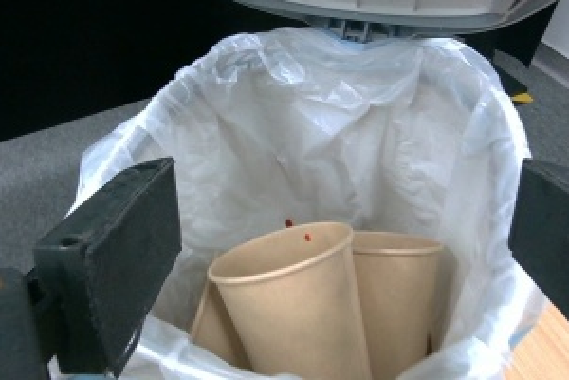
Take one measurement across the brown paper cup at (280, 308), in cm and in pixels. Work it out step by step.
Real size ≈ 6.0 cm
Endpoints: (229, 315), (357, 298)
Apparent size = √((357 − 229)² + (315 − 298)²) = 129 px
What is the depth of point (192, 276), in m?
0.262
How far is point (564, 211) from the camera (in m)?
0.078
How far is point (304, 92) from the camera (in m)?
0.266
